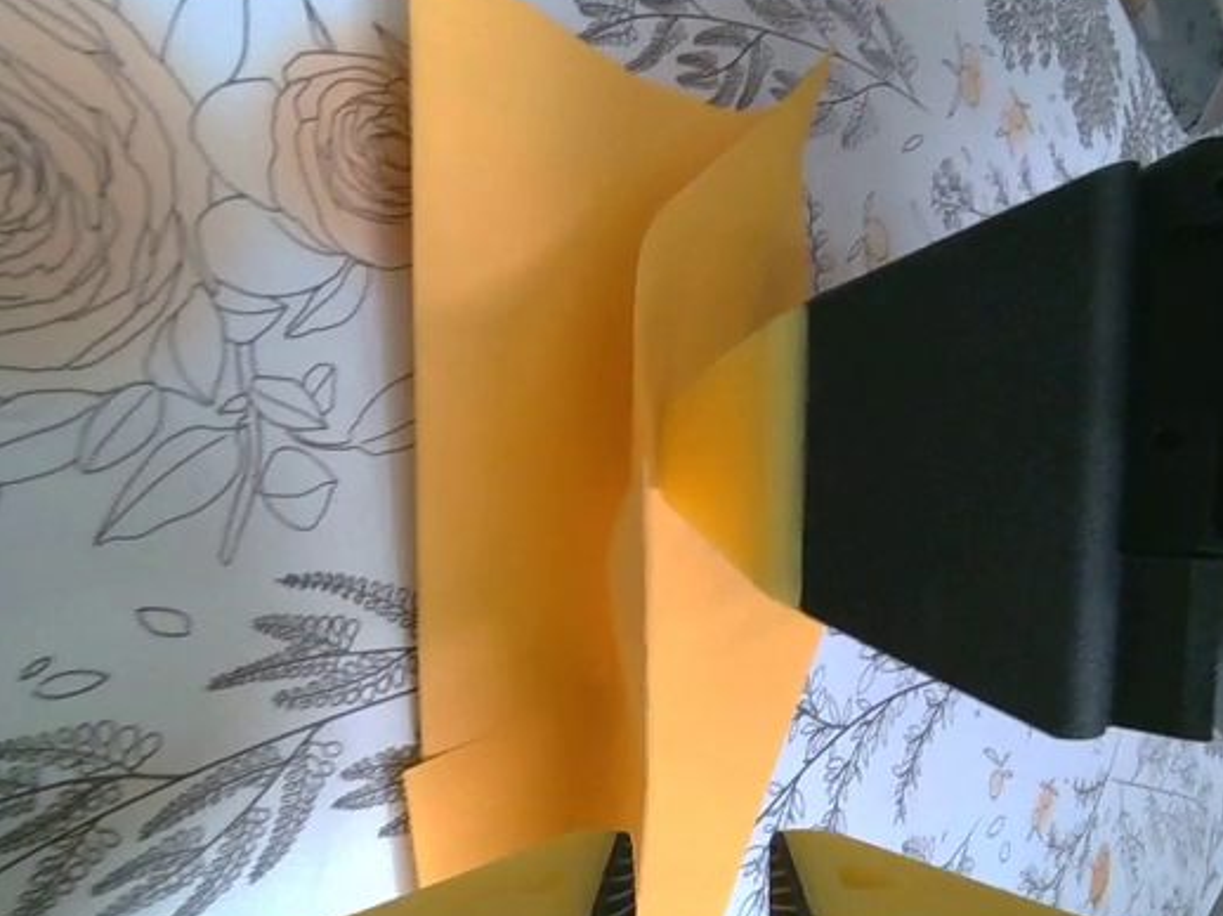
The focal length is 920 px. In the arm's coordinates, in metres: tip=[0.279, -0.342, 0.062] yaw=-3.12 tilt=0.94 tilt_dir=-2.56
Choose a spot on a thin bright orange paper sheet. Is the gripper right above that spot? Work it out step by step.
Thin bright orange paper sheet: at (612, 223)
Spot straight below the gripper: (453, 793)
Offset right in the picture: about 0.027 m
Offset up in the picture: about 0.081 m
Picture right, in the arm's axes = (cos(yaw), sin(yaw)) = (cos(-3.12), sin(-3.12)) = (-1.000, -0.022)
Picture up, in the arm's axes = (-sin(yaw), cos(yaw)) = (0.022, -1.000)
Move = offset right * picture right + offset up * picture up = 0.027 * (-1.000, -0.022) + 0.081 * (0.022, -1.000) = (-0.025, -0.082) m
New position = tip + move = (0.279, -0.342) + (-0.025, -0.082) = (0.254, -0.424) m
Length of the move = sqrt((-0.025)^2 + (-0.082)^2) = 0.086 m
Lined up (within 0.02 m)? 0.086 >= 0.02, so no
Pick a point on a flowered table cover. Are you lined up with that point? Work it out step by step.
Flowered table cover: at (171, 603)
Spot straight below the gripper: (453, 793)
Offset right in the picture: about -0.033 m
Offset up in the picture: about 0.028 m
Picture right, in the arm's axes = (cos(yaw), sin(yaw)) = (cos(-3.12), sin(-3.12)) = (-1.000, -0.022)
Picture up, in the arm's axes = (-sin(yaw), cos(yaw)) = (0.022, -1.000)
Move = offset right * picture right + offset up * picture up = -0.033 * (-1.000, -0.022) + 0.028 * (0.022, -1.000) = (0.034, -0.027) m
New position = tip + move = (0.279, -0.342) + (0.034, -0.027) = (0.313, -0.369) m
Length of the move = sqrt(0.034^2 + (-0.027)^2) = 0.043 m
Lined up (within 0.02 m)? 0.043 >= 0.02, so no
